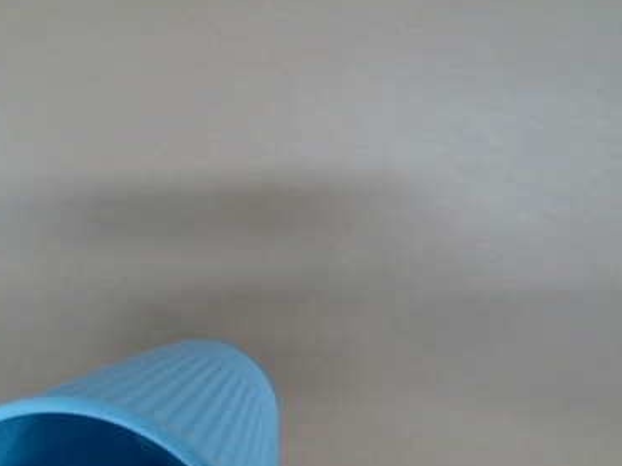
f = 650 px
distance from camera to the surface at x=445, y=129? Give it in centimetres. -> 34.3
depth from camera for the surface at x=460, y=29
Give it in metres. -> 0.338
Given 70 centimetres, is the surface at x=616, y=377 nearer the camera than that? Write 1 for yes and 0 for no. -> 1
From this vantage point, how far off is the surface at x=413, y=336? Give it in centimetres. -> 35.3
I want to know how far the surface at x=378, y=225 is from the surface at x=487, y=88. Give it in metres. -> 0.089
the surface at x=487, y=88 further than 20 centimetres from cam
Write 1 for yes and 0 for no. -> 1
